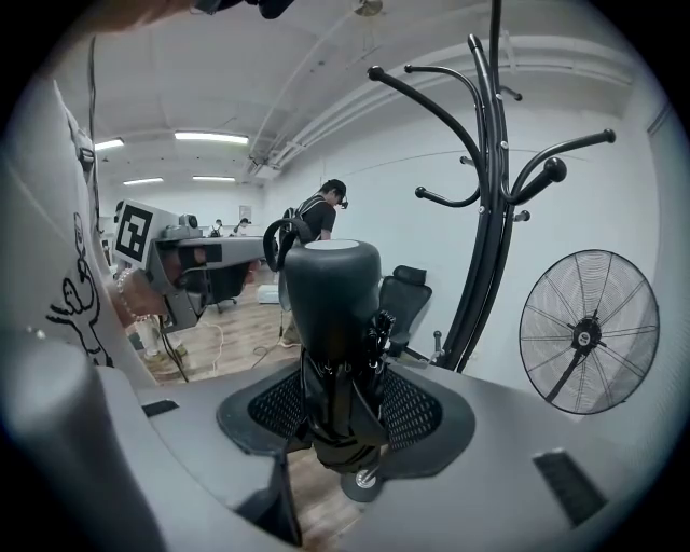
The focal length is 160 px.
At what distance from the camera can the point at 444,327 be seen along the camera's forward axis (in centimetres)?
137.7

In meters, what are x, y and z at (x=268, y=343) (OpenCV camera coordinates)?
(-0.918, 0.774, 1.737)

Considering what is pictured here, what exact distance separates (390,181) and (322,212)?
0.959 meters

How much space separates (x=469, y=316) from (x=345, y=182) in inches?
97.20

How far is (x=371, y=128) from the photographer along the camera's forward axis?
1.682 meters

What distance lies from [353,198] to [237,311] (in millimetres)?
2519

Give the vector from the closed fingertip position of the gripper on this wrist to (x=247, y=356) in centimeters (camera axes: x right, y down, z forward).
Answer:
(-105.5, 78.6, 137.4)

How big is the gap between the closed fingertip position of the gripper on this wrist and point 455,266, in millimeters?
1516

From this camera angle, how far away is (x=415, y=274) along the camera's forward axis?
149.5 cm

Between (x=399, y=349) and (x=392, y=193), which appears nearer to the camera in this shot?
(x=399, y=349)

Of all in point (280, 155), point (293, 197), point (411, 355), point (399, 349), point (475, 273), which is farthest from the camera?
point (293, 197)

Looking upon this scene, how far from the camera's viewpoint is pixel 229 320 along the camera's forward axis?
6.792 feet

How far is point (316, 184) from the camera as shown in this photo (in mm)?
2752

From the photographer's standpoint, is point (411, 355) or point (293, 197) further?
point (293, 197)

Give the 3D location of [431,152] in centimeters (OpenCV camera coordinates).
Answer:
(83.1, -122.5, 123.0)

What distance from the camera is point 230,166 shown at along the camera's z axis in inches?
142.16

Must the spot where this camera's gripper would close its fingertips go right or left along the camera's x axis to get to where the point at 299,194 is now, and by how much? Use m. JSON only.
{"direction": "left", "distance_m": 1.060}

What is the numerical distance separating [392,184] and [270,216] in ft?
16.348

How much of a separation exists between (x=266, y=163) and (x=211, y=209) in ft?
9.565

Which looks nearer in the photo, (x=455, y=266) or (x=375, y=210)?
(x=455, y=266)

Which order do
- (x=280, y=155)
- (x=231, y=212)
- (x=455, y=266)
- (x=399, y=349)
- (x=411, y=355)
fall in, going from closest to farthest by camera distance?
(x=399, y=349) → (x=455, y=266) → (x=411, y=355) → (x=280, y=155) → (x=231, y=212)

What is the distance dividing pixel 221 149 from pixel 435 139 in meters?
4.768

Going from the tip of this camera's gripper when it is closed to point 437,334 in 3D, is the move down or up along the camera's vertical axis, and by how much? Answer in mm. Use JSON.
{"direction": "down", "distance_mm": 101}

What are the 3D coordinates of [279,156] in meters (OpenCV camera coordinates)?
(-1.298, -2.372, 2.586)

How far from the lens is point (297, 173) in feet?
10.969

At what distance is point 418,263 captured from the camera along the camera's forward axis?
154.0 centimetres

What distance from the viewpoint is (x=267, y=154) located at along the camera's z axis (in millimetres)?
3029
